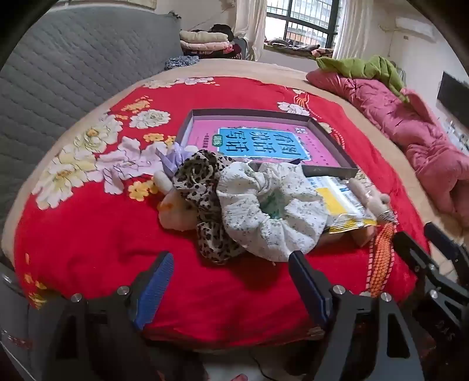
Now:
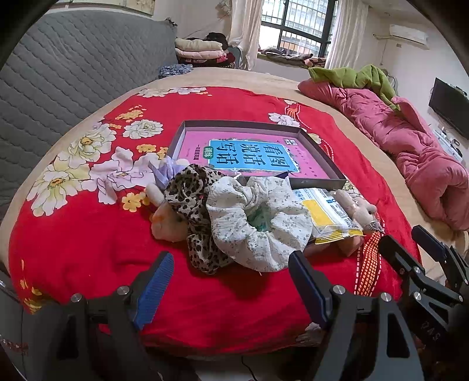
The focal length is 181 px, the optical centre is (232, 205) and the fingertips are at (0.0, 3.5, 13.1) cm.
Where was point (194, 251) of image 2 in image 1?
[203, 239]
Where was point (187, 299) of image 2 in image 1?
[196, 291]
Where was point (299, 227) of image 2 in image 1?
[314, 215]
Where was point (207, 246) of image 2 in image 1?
[218, 235]
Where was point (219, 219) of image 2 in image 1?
[231, 206]
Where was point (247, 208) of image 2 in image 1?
[260, 194]
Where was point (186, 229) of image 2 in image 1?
[196, 217]
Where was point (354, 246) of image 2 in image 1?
[368, 237]
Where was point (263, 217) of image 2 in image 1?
[276, 204]
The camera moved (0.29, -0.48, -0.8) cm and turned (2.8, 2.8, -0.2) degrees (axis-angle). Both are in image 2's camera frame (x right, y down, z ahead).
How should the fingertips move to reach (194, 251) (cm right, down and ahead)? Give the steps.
Match in image 1: (203, 239)
Lens distortion: small
With the camera's turn undone = (203, 239) rotated by (-2.8, -2.8, 0.2) degrees = (193, 248)
Disparity in y = 248 - 251 = -3 px, too small to triangulate
Estimated depth ≈ 17.9 cm
Right of the camera ≈ -3.9 cm
Down from the camera ≈ 4.7 cm
Offset = (right, down, depth) - fingertips = (-3.9, 4.7, 17.9) - (0.0, 3.5, 13.1) = (-3.9, 1.2, 4.8) cm
If I closed now, would that point be between the fingertips? no
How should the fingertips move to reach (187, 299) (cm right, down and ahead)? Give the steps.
Match in image 1: (196, 291)
Lens distortion: too large to triangulate
Estimated depth ≈ 16.3 cm
Right of the camera ≈ -4.6 cm
Down from the camera ≈ 9.7 cm
Offset = (right, down, depth) - fingertips = (-4.6, 9.7, 16.3) - (0.0, 3.5, 13.1) = (-4.6, 6.2, 3.2) cm
If I closed now, would that point be between the fingertips? no
